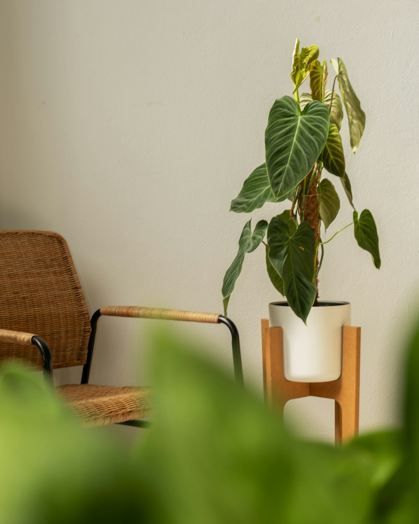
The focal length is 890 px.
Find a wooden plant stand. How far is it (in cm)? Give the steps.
Position in the image: (315, 389)
Opposite edges: (262, 349), (358, 402)
Size in the image = sqrt((358 - 262)**2 + (402 - 349)**2) = 110 px
Physical size ~ 29.2 cm
Distance = focal length * physical size / size in the image = 890 * 29.2 / 110 = 236.3 cm
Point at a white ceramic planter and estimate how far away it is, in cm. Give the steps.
Position in the image: (312, 341)
Opposite edges: (311, 309), (314, 381)
Size in the image = sqrt((314 - 311)**2 + (381 - 309)**2) = 72 px
Physical size ~ 19.0 cm
Distance = focal length * physical size / size in the image = 890 * 19.0 / 72 = 234.9 cm
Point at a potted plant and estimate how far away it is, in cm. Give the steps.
Position in the image: (303, 212)
Opposite edges: (298, 380), (311, 47)
Size in the image = sqrt((311 - 298)**2 + (380 - 47)**2) = 333 px
Physical size ~ 87.0 cm
Distance = focal length * physical size / size in the image = 890 * 87.0 / 333 = 232.5 cm
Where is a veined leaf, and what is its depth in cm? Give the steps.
Position in the image: (293, 142)
Opposite edges: (278, 200), (313, 100)
Size in the image = sqrt((313 - 278)**2 + (200 - 100)**2) = 106 px
Physical size ~ 26.0 cm
Distance = focal length * physical size / size in the image = 890 * 26.0 / 106 = 218.3 cm
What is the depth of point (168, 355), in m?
0.900
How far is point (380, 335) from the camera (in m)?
2.782
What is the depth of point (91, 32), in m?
3.197
